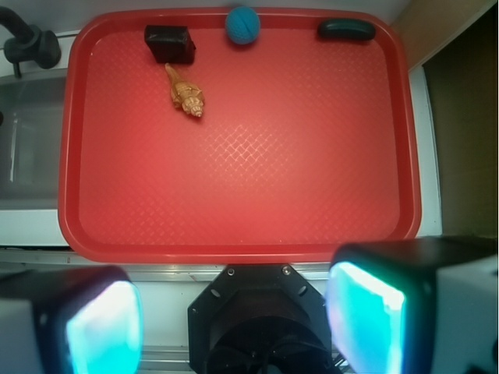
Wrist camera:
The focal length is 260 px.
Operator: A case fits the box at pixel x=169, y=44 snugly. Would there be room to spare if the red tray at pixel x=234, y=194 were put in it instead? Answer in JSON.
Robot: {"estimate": "no"}
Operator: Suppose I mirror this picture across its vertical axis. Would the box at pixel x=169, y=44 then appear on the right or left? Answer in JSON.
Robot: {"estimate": "right"}
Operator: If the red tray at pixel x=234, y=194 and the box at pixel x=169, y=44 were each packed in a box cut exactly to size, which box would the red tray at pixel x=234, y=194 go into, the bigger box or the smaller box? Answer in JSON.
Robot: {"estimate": "the bigger box"}
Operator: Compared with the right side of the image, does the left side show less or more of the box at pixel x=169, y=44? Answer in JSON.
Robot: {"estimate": "more"}
